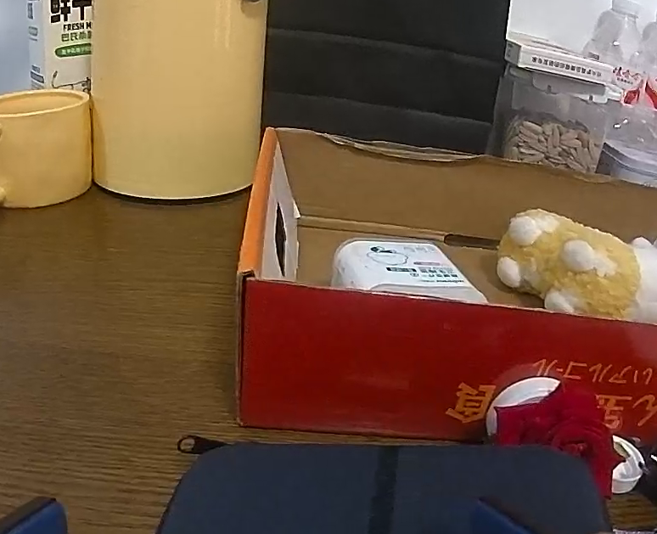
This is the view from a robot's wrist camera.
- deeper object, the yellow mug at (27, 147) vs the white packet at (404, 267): The yellow mug
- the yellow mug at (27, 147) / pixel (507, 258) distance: 35.3 centimeters
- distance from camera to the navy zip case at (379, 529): 17.2 centimeters
